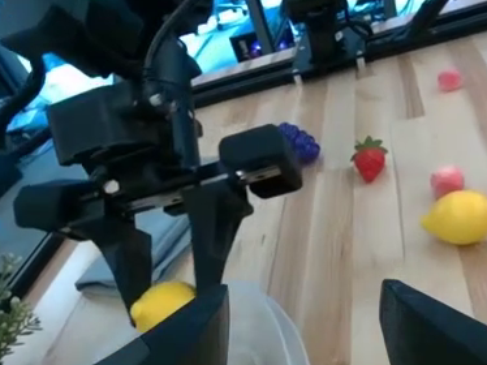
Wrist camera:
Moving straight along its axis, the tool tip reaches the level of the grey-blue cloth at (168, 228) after 353mm.
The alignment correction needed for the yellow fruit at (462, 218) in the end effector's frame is 146mm to the right and 51mm down.
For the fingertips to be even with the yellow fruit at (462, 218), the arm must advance 218mm.
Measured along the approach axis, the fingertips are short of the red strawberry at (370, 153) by 353mm.
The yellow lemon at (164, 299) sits 164mm from the gripper's fingertips.
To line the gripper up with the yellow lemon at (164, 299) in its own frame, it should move 70mm to the left and 73mm down.
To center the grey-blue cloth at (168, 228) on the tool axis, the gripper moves 119mm to the left and 110mm down.
